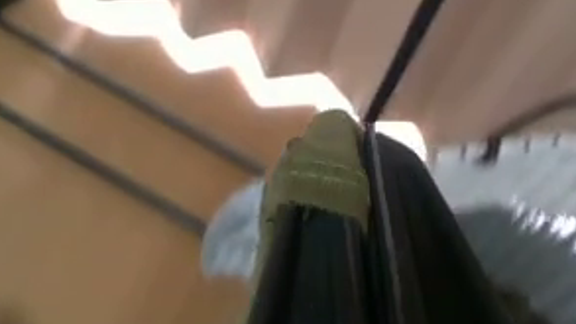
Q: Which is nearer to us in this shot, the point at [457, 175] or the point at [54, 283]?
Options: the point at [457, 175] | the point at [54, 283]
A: the point at [457, 175]
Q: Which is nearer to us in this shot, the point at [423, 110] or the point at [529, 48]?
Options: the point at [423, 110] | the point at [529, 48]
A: the point at [529, 48]
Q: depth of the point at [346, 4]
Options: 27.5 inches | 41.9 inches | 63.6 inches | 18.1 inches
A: 41.9 inches
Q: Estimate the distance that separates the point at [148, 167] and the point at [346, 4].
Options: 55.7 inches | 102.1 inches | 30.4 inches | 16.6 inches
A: 16.6 inches
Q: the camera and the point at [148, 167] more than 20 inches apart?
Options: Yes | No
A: Yes
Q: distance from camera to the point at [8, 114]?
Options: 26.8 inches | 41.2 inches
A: 41.2 inches
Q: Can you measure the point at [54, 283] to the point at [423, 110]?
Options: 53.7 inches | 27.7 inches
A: 27.7 inches
